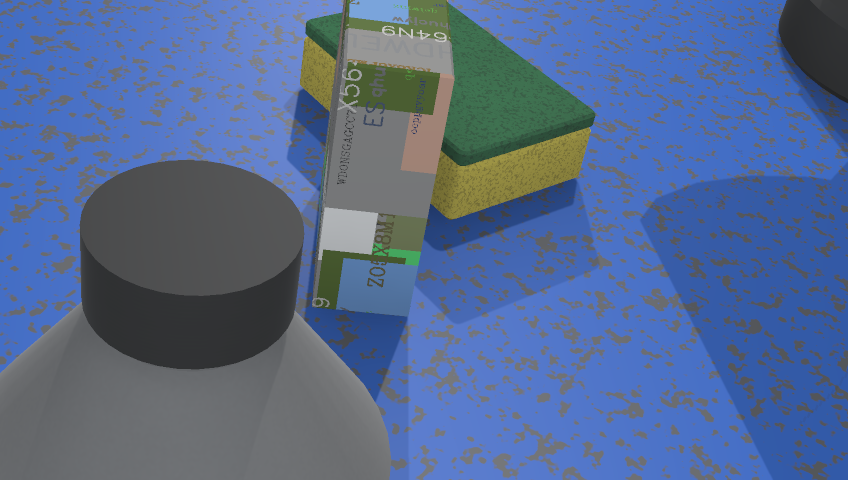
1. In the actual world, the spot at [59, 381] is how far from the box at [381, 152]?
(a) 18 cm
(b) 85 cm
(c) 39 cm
(a)
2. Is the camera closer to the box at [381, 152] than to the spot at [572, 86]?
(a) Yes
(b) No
(a)
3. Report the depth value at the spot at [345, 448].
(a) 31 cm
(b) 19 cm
(b)
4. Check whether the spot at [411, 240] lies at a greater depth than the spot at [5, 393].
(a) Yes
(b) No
(a)
